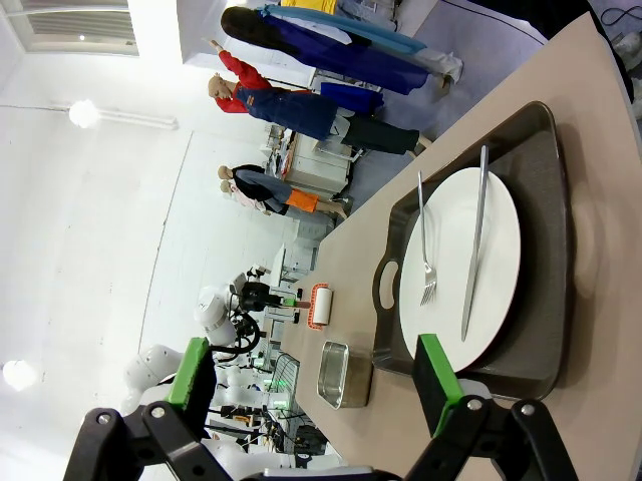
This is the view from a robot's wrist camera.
sensor-to-spot at pixel column 94, row 81 distance: 3.46 m
distance camera to the spot at pixel column 21, row 312: 3.74 m
depth reading for the spot at pixel column 78, row 405: 3.88 m
closest between the spot at pixel column 182, row 45 and the spot at pixel column 23, row 325: the spot at pixel column 182, row 45
